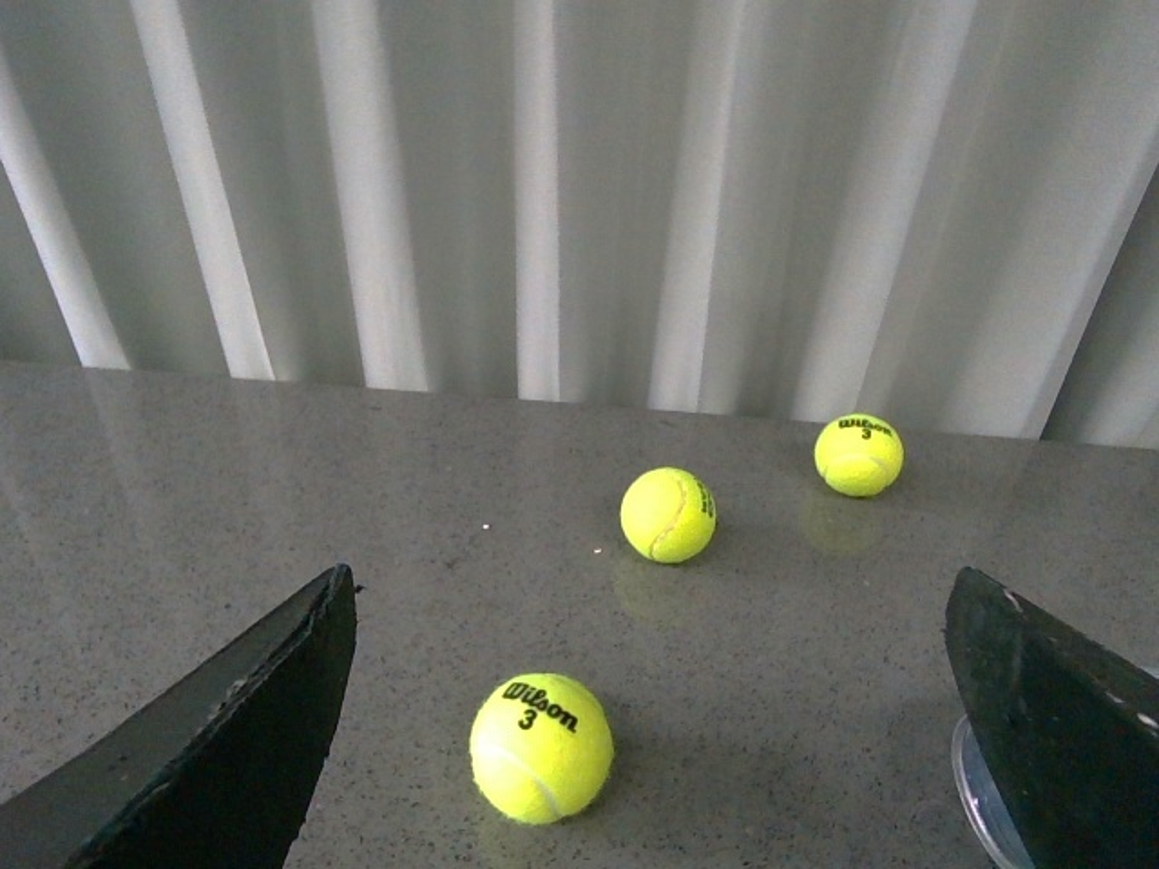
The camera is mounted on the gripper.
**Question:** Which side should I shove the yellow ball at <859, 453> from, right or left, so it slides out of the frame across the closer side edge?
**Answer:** Left

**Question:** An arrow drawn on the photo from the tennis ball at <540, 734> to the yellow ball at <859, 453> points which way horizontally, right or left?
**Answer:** Right

